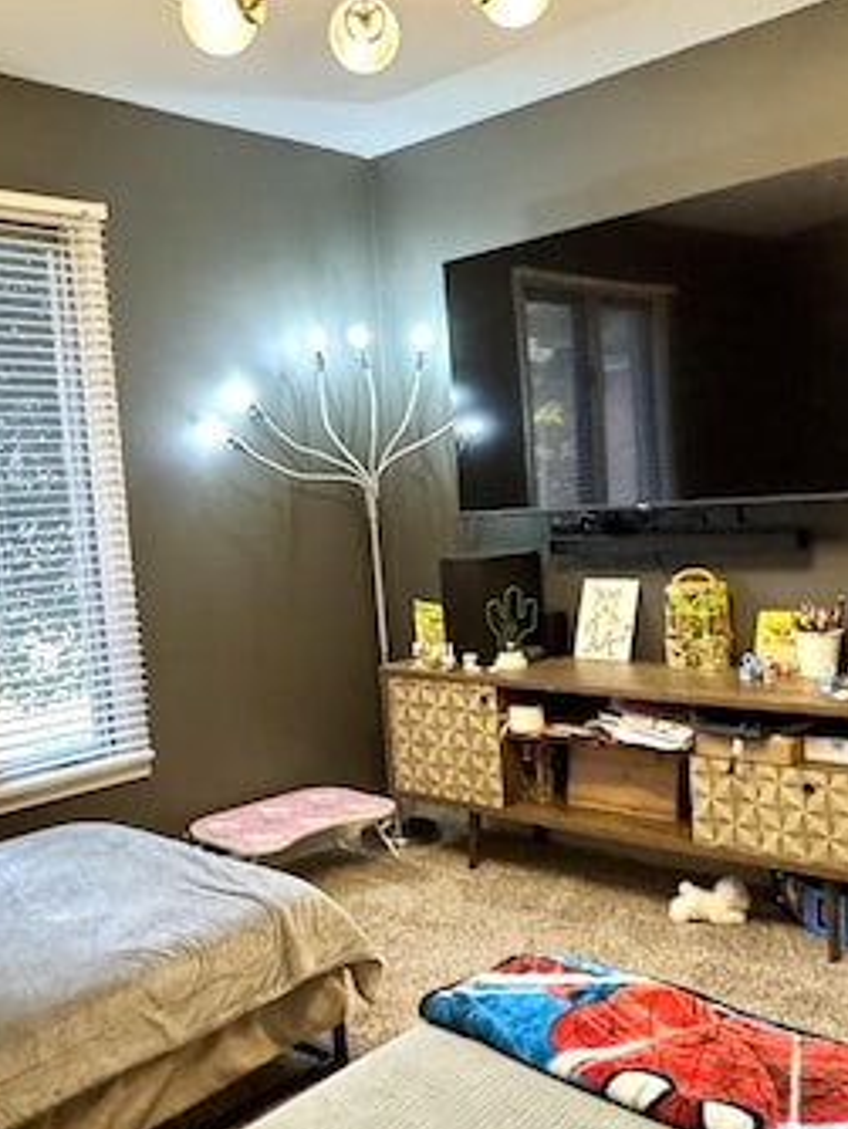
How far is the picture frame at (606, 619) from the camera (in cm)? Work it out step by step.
Edge pixels: (606, 576), (606, 662)
True size ≈ 28.4 cm
Size in the image = 662 − 576 = 86 px
Focal length ≈ 1120 px
Distance = focal length × true size / size in the image = 1120 × 28.4 / 86 = 369.9 cm
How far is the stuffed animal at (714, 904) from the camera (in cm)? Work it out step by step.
Edge pixels: (669, 902), (751, 902)
True size ≈ 23.5 cm
Size in the image = 751 − 669 = 82 px
Distance = focal length × true size / size in the image = 1120 × 23.5 / 82 = 321.0 cm
